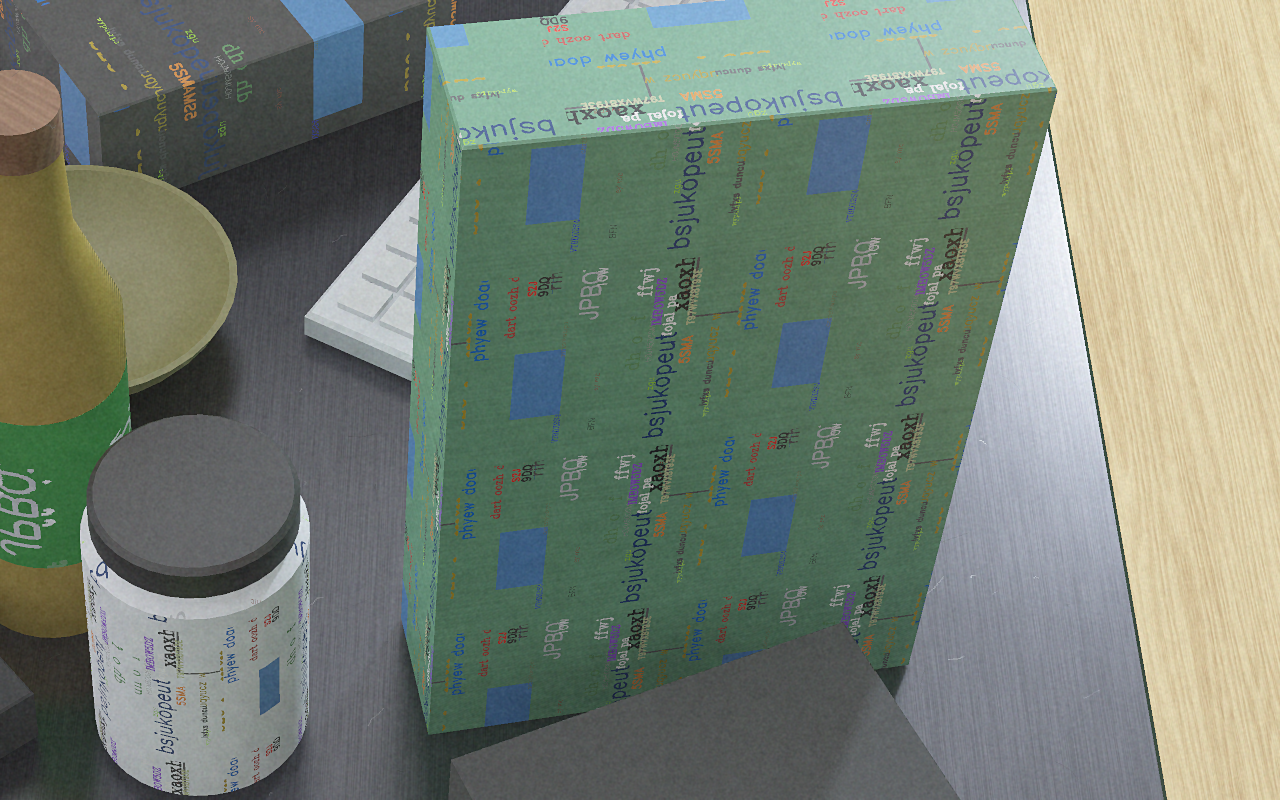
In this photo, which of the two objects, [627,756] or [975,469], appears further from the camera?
[975,469]

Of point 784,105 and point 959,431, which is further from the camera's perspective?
point 959,431

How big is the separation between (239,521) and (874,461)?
212mm

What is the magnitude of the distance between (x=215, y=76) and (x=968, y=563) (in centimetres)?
35.9

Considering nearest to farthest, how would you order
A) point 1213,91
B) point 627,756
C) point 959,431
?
point 627,756 < point 959,431 < point 1213,91

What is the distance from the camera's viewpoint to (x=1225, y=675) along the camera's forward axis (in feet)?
7.008

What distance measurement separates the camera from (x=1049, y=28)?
2.620 metres

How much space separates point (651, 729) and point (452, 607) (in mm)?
95

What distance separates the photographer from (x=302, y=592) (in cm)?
95.0

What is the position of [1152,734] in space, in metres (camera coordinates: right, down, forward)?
(0.187, 0.122, 1.051)

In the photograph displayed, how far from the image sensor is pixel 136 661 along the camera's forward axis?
0.940 meters

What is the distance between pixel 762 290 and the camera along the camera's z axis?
2.914 ft

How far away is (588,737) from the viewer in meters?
0.908

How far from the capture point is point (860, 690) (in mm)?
930

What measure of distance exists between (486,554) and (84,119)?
31.4 centimetres

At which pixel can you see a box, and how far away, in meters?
(698, 333), 0.896 meters

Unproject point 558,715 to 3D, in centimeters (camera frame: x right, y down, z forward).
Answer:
(-2.9, 11.3, 103.2)

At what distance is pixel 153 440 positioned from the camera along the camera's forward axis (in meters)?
0.940
